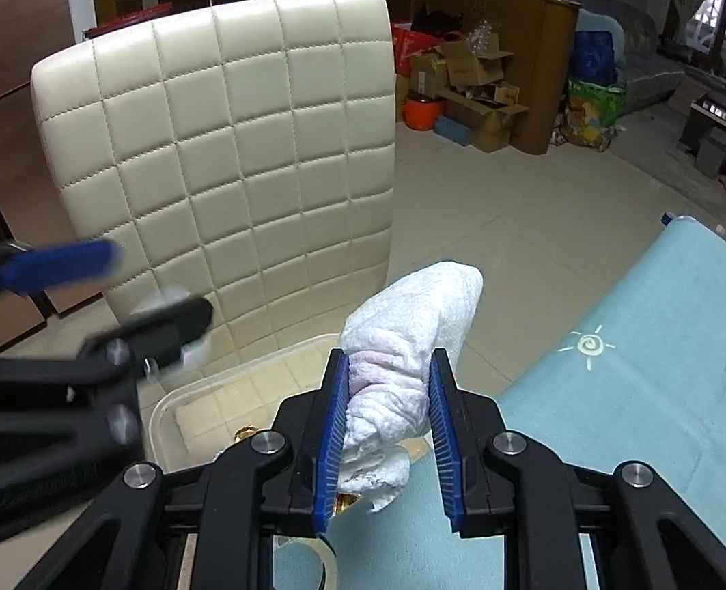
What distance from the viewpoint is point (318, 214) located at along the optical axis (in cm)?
50.7

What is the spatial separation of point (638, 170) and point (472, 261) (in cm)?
148.8

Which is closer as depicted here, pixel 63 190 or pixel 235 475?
pixel 235 475

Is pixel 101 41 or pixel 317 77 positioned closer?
pixel 101 41

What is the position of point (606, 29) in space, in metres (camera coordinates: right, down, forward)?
(1.457, -1.579, 1.844)

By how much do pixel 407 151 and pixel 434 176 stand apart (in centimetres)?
25.3

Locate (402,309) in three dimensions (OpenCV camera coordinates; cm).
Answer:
(1.2, 0.5, 12.9)

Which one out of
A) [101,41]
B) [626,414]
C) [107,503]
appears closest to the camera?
[107,503]

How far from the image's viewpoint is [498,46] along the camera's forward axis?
1812 mm

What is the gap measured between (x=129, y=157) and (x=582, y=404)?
1.437ft

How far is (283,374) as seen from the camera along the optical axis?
48.6 cm

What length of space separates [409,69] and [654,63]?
2.929m

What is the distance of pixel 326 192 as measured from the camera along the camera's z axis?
492 millimetres

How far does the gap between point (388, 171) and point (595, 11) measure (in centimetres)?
383.9

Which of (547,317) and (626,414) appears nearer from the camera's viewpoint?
(626,414)

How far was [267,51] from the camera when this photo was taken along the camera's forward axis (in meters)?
0.363

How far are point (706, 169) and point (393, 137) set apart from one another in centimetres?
289.3

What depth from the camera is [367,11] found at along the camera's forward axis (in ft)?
1.241

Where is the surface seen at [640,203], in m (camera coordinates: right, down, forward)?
(1.419, -0.448, 1.786)

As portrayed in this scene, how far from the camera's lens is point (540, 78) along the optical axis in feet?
5.805

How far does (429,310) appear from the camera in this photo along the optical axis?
0.416 feet

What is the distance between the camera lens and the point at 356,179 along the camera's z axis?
497 millimetres

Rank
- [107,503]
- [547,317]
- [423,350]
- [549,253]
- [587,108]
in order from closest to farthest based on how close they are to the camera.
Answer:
1. [107,503]
2. [423,350]
3. [547,317]
4. [549,253]
5. [587,108]
